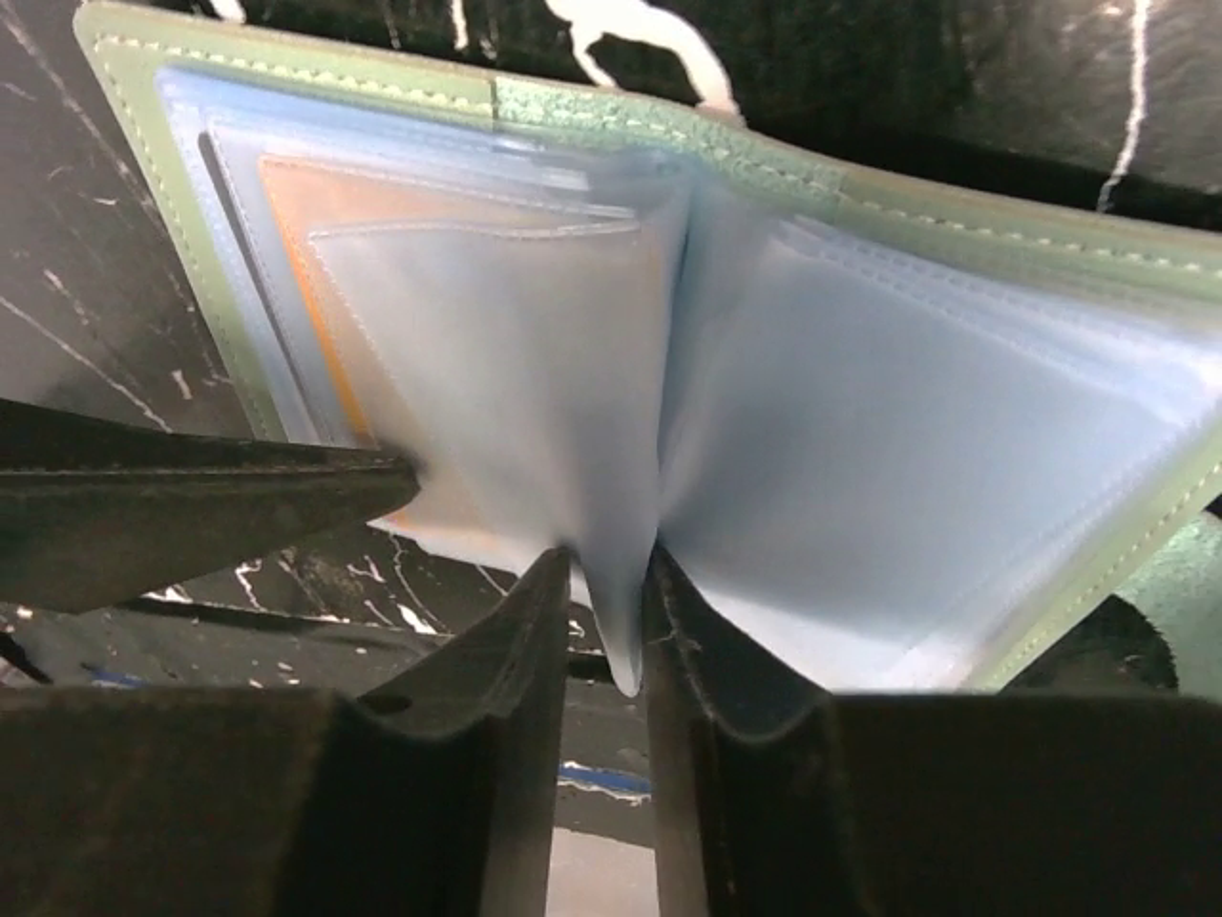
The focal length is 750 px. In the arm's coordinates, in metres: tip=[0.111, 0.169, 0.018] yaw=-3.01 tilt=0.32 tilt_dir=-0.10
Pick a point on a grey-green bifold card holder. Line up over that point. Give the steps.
Grey-green bifold card holder: pixel (905, 411)
Spot straight below the gripper: (604, 565)
Gap right in the picture ≈ 0.045 m
Gap up in the picture ≈ 0.051 m
Picture right, in the arm's axes = (cos(yaw), sin(yaw)) = (cos(-3.01), sin(-3.01)) = (-0.991, -0.131)
Picture up, in the arm's axes = (-sin(yaw), cos(yaw)) = (0.131, -0.991)
Move = gap right * picture right + gap up * picture up = 0.045 * (-0.991, -0.131) + 0.051 * (0.131, -0.991) = (-0.038, -0.056) m
Target = tip + move = (0.111, 0.169) + (-0.038, -0.056) = (0.073, 0.113) m
Length of the move = sqrt((-0.038)^2 + (-0.056)^2) = 0.068 m
Lined up before the move (within 0.02 m)? 0.068 >= 0.02, so no
